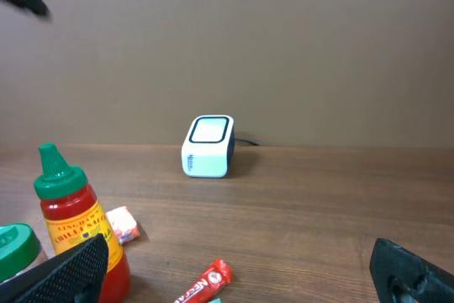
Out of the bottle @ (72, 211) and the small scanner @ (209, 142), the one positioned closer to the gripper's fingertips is the bottle.
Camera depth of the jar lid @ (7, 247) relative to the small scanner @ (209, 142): closer.
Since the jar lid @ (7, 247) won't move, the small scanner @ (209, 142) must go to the left in the image to meet it.
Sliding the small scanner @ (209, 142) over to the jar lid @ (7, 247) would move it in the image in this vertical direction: down.
